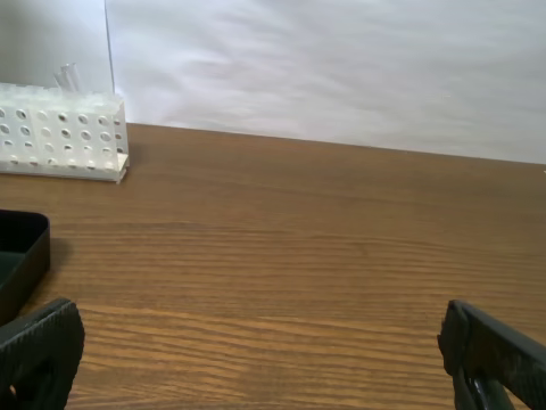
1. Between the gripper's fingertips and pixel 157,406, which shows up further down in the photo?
pixel 157,406
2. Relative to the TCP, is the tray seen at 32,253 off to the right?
no
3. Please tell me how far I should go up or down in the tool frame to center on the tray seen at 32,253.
down 9.4cm
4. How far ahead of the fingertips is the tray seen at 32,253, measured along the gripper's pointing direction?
about 16.2cm
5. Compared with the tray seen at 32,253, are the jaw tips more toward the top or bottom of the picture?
bottom
